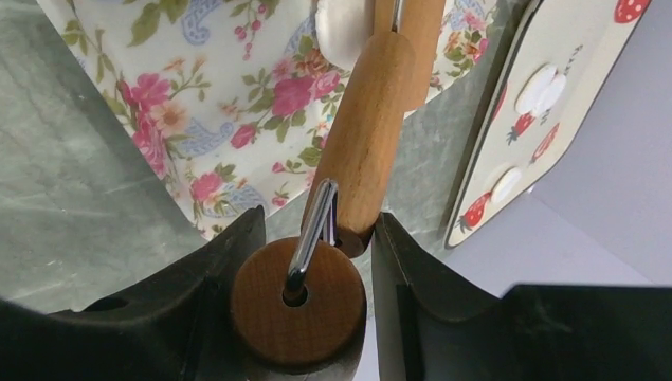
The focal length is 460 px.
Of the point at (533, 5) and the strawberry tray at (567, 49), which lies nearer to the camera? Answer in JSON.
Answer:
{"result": "point at (533, 5)"}
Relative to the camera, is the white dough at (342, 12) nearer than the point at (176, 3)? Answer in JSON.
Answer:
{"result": false}
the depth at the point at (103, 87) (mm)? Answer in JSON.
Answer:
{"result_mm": 142}
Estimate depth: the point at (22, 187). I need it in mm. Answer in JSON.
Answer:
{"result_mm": 165}
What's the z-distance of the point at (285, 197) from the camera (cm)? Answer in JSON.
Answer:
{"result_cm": 25.7}
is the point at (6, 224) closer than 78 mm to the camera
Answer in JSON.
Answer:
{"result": false}
